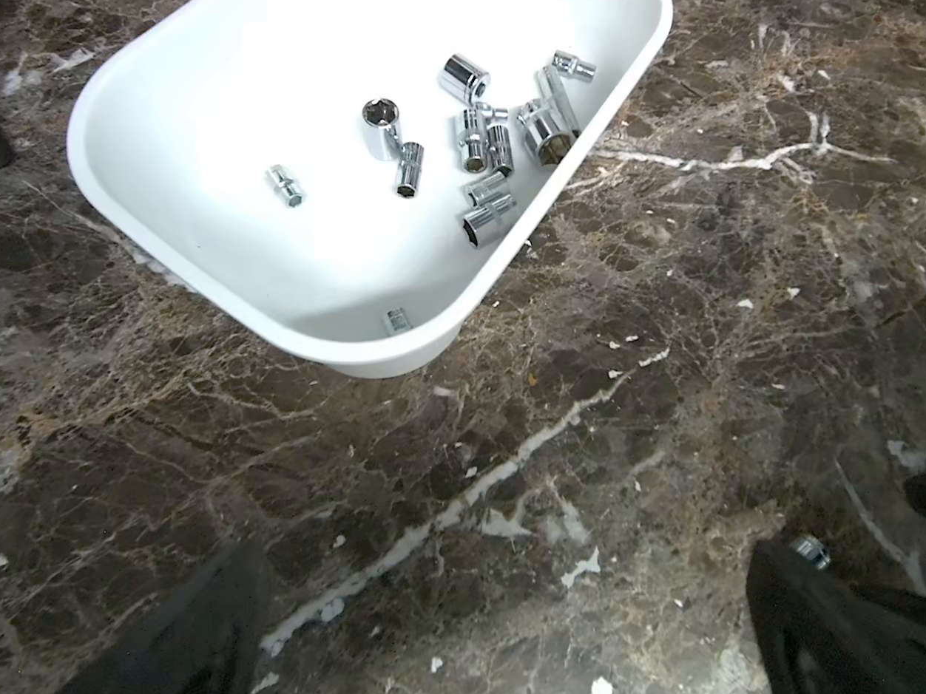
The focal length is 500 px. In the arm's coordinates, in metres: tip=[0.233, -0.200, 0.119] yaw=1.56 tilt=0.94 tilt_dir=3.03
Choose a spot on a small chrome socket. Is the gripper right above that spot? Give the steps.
Small chrome socket: pixel (411, 154)
Going straight down, the gripper lands at: (478, 562)
Error right in the image ≈ -0.040 m
Error up in the image ≈ 0.172 m
Image right, in the arm's axes = (cos(yaw), sin(yaw)) = (cos(1.56), sin(1.56)) = (0.011, 1.000)
Image up, in the arm's axes = (-sin(yaw), cos(yaw)) = (-1.000, 0.011)
Move = error right · image right + error up · image up = -0.040 · (0.011, 1.000) + 0.172 · (-1.000, 0.011) = (-0.172, -0.038) m
Goal = tip + move = (0.233, -0.200) + (-0.172, -0.038) = (0.061, -0.238) m
Distance to move = √((-0.172)² + (-0.038)²) = 0.176 m
Lined up (within 0.02 m)? 0.176 ≥ 0.02, so no
